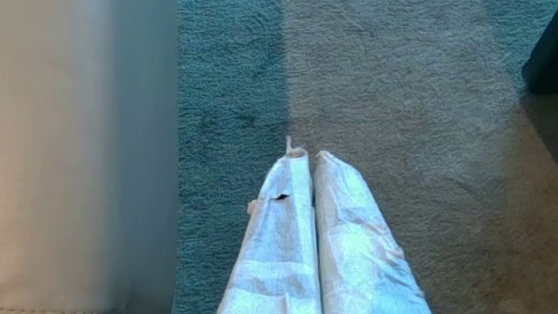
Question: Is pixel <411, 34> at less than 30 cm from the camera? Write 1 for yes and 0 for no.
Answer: 0

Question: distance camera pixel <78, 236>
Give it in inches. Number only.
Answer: 10.1

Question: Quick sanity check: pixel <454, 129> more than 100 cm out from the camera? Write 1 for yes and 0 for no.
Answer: 0

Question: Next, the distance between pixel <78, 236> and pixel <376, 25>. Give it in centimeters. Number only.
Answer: 59.4

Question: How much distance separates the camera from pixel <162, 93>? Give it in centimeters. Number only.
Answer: 39.1

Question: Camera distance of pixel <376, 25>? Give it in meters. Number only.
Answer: 0.771

